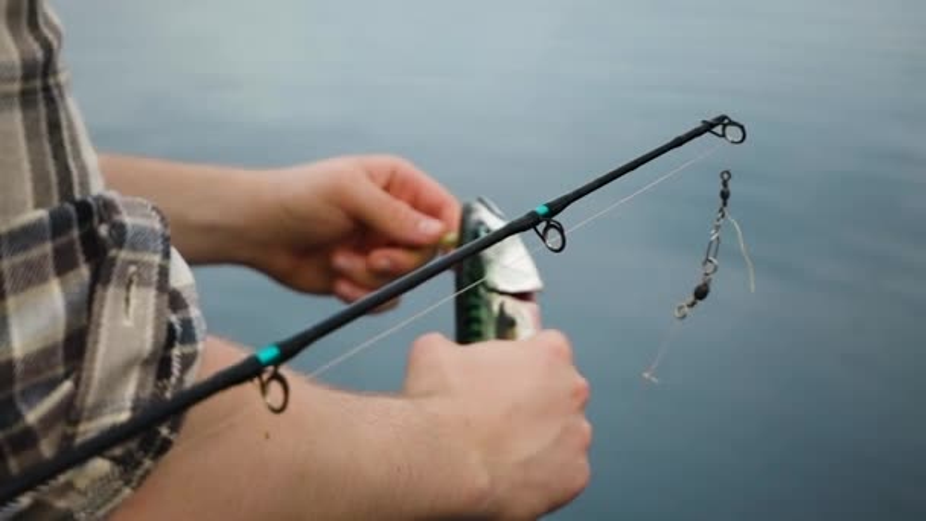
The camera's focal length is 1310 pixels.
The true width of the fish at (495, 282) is 0.059 m.
